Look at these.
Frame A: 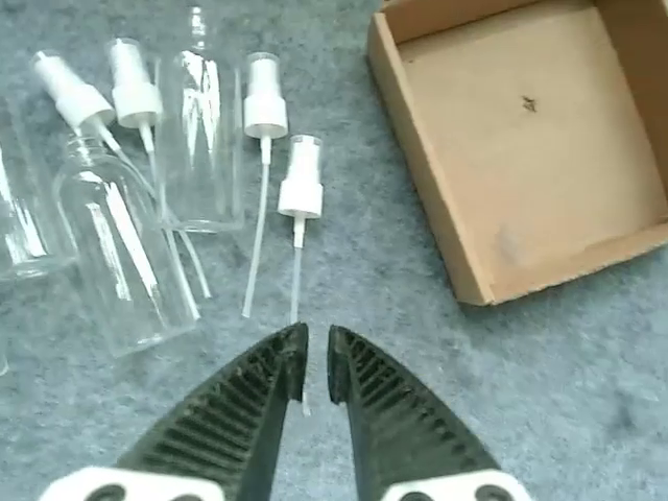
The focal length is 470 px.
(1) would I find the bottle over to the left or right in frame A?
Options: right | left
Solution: left
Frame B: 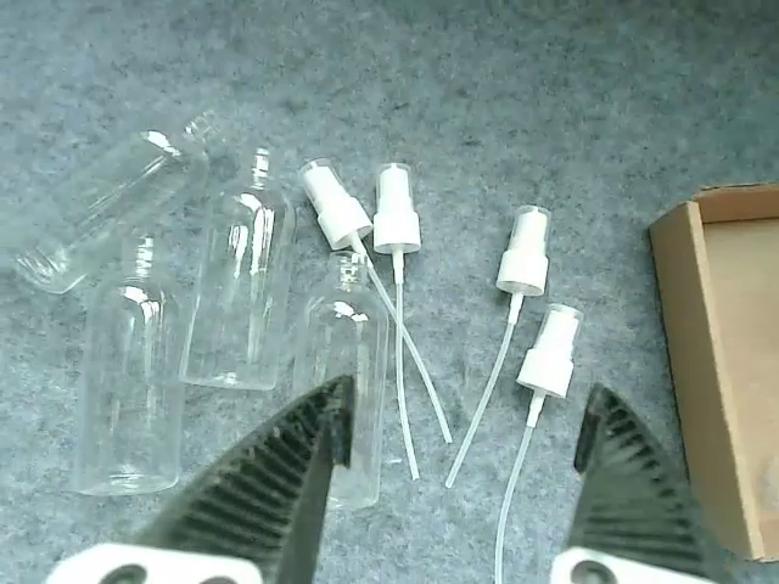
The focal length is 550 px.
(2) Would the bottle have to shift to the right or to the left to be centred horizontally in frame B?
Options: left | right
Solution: right
